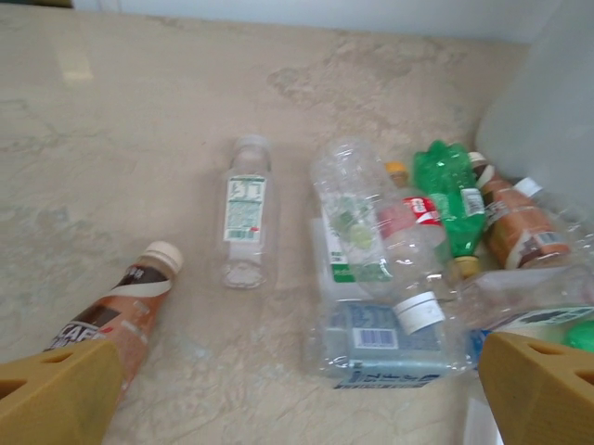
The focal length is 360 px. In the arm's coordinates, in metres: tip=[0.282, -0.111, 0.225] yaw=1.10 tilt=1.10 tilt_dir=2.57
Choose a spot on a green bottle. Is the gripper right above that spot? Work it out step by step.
Green bottle: pixel (444, 175)
Going straight down, the gripper lands at: (236, 434)
Gap right in the picture ≈ 0.198 m
Gap up in the picture ≈ 0.248 m
Picture right, in the arm's axes = (cos(yaw), sin(yaw)) = (cos(1.10), sin(1.10)) = (0.454, 0.891)
Picture up, in the arm's axes = (-sin(yaw), cos(yaw)) = (-0.891, 0.454)
Move = gap right × picture right + gap up × picture up = 0.198 × (0.454, 0.891) + 0.248 × (-0.891, 0.454) = (-0.131, 0.289) m
Target = tip + move = (0.282, -0.111) + (-0.131, 0.289) = (0.151, 0.178) m
Distance to move = √((-0.131)² + 0.289²) = 0.317 m
Lined up (within 0.02 m)? 0.317 ≥ 0.02, so no
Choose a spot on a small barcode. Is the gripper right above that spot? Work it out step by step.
Small barcode: pixel (372, 338)
Going straight down, the gripper lands at: (236, 434)
Gap right in the picture ≈ 0.087 m
Gap up in the picture ≈ 0.058 m
Picture right, in the arm's axes = (cos(yaw), sin(yaw)) = (cos(1.10), sin(1.10)) = (0.454, 0.891)
Picture up, in the arm's axes = (-sin(yaw), cos(yaw)) = (-0.891, 0.454)
Move = gap right × picture right + gap up × picture up = 0.087 × (0.454, 0.891) + 0.058 × (-0.891, 0.454) = (-0.012, 0.104) m
Target = tip + move = (0.282, -0.111) + (-0.012, 0.104) = (0.270, -0.007) m
Distance to move = √((-0.012)² + 0.104²) = 0.105 m
Lined up (within 0.02 m)? 0.105 ≥ 0.02, so no
